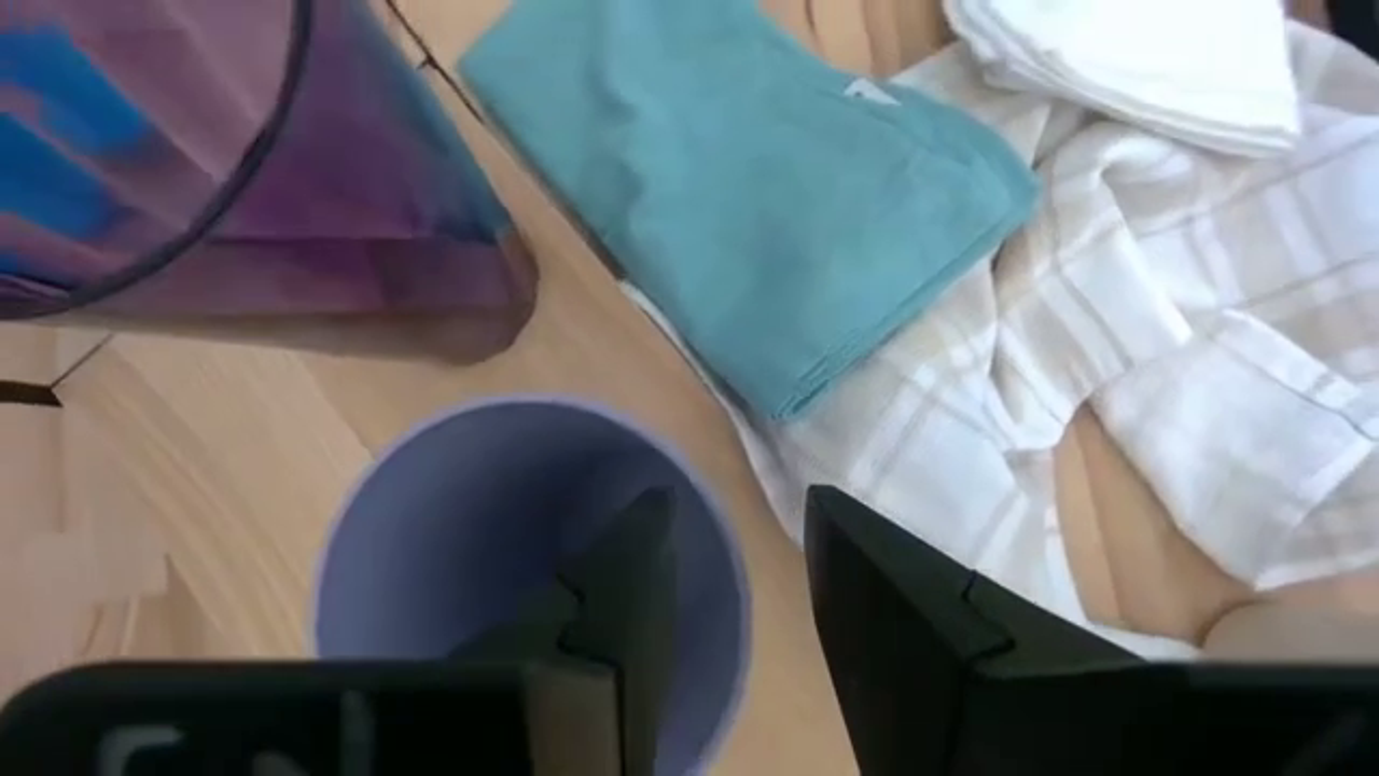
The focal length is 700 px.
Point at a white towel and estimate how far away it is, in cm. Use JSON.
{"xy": [1171, 63], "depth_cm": 24.5}
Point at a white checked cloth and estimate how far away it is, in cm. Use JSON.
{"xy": [1171, 305], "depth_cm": 25.4}
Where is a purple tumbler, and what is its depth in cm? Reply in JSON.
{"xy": [496, 492], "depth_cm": 16.1}
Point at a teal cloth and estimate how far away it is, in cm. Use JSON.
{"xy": [791, 205], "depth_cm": 25.4}
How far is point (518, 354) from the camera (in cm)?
25.7
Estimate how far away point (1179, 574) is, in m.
0.267
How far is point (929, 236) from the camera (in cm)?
23.2
